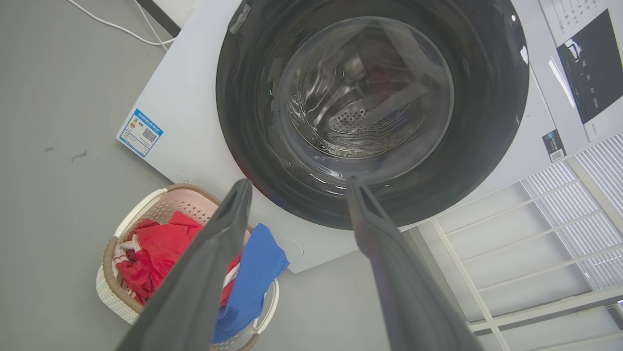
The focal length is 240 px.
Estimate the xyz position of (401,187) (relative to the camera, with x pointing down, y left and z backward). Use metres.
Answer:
(0.037, -0.182, -0.472)

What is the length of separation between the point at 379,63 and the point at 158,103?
427mm

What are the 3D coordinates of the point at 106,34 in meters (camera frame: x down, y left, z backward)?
(-0.419, 0.629, -0.705)

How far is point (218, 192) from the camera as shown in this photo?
0.58 m

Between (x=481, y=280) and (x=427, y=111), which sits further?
(x=481, y=280)

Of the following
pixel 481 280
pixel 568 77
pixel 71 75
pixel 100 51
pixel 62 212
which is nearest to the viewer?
pixel 568 77

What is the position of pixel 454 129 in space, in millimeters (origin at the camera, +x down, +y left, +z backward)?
(-66, -244, -396)

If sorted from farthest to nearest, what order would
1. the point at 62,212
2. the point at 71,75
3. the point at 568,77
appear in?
the point at 71,75, the point at 62,212, the point at 568,77

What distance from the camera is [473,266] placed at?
69.43 inches

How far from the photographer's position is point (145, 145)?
21.11 inches

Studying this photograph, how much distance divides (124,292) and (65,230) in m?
0.21

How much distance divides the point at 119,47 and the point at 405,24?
0.84 m

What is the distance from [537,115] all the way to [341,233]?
1.478 ft

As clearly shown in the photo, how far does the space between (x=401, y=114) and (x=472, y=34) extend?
0.537 feet

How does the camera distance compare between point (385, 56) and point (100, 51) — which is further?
point (100, 51)

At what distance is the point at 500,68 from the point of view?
12.61 inches

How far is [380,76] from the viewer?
1.366 ft

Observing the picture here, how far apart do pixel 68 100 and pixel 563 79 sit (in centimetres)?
97.8

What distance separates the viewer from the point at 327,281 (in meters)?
0.88

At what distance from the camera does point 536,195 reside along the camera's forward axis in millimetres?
1547

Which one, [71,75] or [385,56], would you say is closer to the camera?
[385,56]

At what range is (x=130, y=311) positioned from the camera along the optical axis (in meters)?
0.35

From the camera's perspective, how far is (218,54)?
1.312ft
